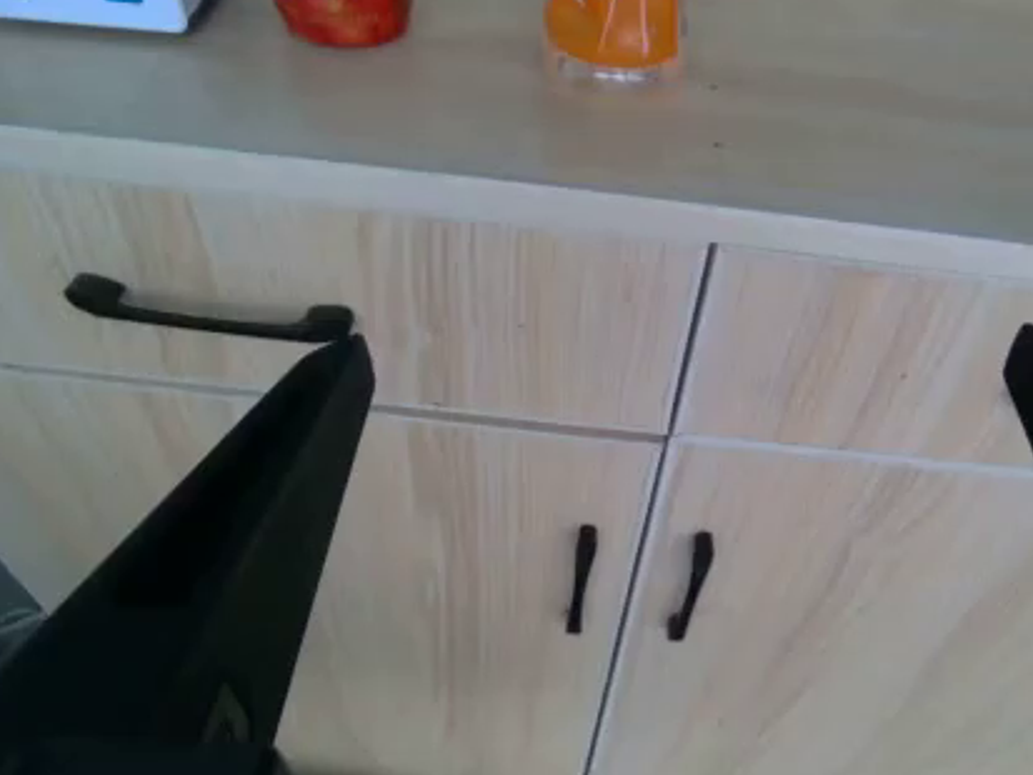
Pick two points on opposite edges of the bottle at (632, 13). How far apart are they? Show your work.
Physical size ~ 5.9 cm
Edges: (546, 13), (681, 13)
Size in the image = 681 - 546 = 135 px
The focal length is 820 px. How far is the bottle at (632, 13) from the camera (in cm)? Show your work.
Depth = focal length * physical size / size in the image = 820 * 5.9 / 135 = 35.8 cm
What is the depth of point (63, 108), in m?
0.344
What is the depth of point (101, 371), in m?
0.417
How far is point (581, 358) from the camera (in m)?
0.402
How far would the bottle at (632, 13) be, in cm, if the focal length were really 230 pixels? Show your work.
Depth = focal length * physical size / size in the image = 230 * 5.9 / 135 = 10.1 cm
